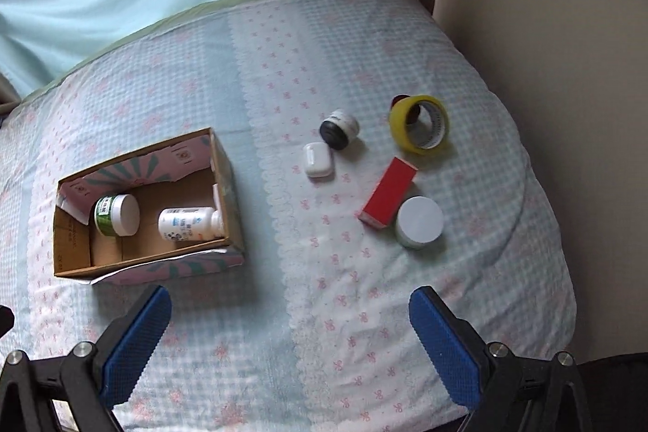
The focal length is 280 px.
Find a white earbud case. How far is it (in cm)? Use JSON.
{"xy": [317, 160], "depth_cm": 43.2}
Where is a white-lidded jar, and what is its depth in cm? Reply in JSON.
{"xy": [419, 221], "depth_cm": 36.1}
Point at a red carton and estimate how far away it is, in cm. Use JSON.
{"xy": [388, 193], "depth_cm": 38.5}
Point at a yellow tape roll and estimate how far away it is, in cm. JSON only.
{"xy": [420, 124], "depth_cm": 44.6}
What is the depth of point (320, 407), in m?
0.324
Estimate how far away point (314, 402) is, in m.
0.328
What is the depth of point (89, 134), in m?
0.532
